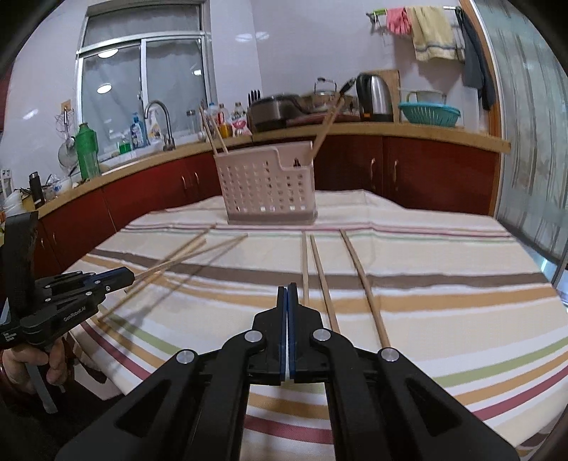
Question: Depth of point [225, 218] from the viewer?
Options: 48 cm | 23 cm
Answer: 48 cm

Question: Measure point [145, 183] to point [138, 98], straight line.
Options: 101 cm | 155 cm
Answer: 101 cm

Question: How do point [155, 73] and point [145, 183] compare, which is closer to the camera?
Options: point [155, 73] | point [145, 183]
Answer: point [145, 183]

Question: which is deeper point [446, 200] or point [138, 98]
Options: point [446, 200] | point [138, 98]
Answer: point [138, 98]

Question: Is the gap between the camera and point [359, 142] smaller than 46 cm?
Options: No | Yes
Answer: No

